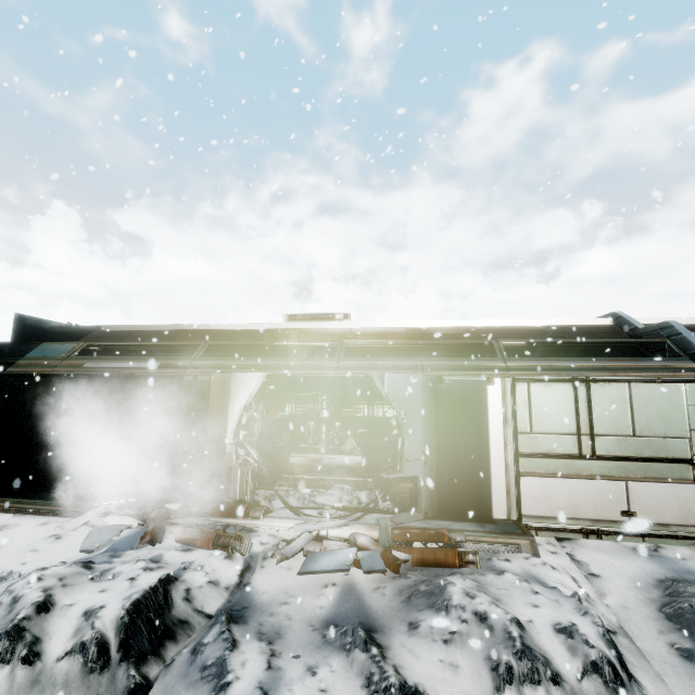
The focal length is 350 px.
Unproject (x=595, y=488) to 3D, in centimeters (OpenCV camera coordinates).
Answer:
(451, 256, 632)

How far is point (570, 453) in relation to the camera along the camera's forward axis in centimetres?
645

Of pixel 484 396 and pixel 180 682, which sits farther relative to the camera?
pixel 484 396

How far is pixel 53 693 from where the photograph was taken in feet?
10.3

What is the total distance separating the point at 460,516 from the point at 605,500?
8.37ft

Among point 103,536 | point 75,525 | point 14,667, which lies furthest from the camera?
point 75,525

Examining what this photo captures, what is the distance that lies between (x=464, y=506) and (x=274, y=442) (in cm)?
1119

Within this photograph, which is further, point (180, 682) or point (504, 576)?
point (504, 576)

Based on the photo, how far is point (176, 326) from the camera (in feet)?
37.6

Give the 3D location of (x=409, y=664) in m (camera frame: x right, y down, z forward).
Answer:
(0.58, 2.94, 3.23)

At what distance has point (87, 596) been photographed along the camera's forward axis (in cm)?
388

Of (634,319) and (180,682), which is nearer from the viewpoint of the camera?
(180,682)

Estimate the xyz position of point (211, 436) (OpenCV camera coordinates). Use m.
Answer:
(-2.86, 1.86, 7.29)

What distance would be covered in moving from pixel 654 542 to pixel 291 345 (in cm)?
844

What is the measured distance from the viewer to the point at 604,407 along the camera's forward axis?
6.48 meters

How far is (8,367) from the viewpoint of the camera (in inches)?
352

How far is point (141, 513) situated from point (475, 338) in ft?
28.0

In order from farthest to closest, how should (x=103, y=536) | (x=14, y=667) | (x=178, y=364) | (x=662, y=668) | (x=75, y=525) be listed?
(x=178, y=364)
(x=75, y=525)
(x=103, y=536)
(x=662, y=668)
(x=14, y=667)

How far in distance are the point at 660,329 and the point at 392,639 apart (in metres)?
8.53

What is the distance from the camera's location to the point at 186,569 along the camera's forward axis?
4.79 meters

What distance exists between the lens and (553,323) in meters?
9.78

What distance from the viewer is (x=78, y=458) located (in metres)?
7.86

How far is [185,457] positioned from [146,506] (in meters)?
1.15
